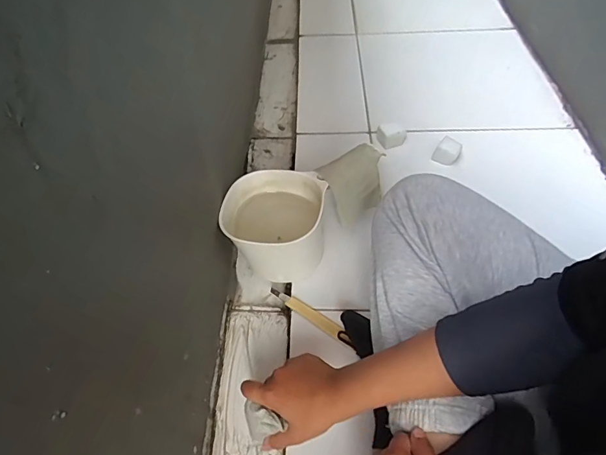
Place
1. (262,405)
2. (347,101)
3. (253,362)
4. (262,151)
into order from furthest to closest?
(347,101) > (262,151) > (253,362) > (262,405)

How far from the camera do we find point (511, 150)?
82.6cm

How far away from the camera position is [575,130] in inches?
33.68

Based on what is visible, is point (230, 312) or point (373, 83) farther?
point (373, 83)

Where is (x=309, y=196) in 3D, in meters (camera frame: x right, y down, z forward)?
(0.009, -0.047, 0.643)

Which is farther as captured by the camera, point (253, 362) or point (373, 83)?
point (373, 83)

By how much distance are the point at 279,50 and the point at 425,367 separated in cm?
90.4

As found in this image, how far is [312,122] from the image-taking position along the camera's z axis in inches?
49.40

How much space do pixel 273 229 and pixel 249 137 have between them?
0.935 ft

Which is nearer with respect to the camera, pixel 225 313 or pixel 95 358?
pixel 95 358

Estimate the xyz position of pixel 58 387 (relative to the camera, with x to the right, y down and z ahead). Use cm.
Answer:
(-26.9, 17.7, 45.0)

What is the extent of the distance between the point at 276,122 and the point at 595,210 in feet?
2.009

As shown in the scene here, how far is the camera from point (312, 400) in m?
0.441

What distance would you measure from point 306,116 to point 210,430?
933mm

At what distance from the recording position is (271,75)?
3.204ft

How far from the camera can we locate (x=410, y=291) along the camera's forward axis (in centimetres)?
46.6

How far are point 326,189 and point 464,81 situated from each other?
0.782 meters

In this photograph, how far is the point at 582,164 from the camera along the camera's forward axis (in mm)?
804

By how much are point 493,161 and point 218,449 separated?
673 millimetres

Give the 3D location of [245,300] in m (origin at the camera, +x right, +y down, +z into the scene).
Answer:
(-0.088, 0.111, 0.644)

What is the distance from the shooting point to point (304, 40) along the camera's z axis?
3.670 ft

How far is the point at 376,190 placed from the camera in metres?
0.667

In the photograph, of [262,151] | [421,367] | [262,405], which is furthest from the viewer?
[262,151]
